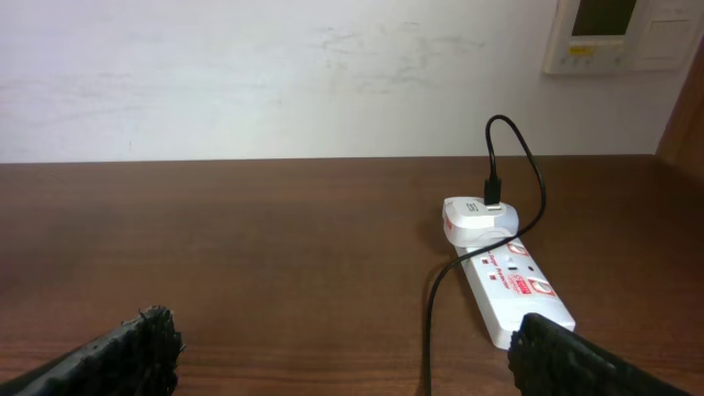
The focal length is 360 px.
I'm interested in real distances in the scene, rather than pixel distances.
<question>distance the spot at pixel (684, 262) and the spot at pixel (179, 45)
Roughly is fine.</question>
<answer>Around 70 centimeters.</answer>
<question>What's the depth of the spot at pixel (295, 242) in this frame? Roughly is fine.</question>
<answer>42 centimeters or so.</answer>
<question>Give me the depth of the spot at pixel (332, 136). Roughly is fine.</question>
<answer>I'd estimate 61 centimeters.</answer>
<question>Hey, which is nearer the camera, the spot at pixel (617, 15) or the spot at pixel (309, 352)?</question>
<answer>The spot at pixel (309, 352), I think.</answer>
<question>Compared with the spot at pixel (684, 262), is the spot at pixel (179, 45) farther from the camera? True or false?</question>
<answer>true</answer>
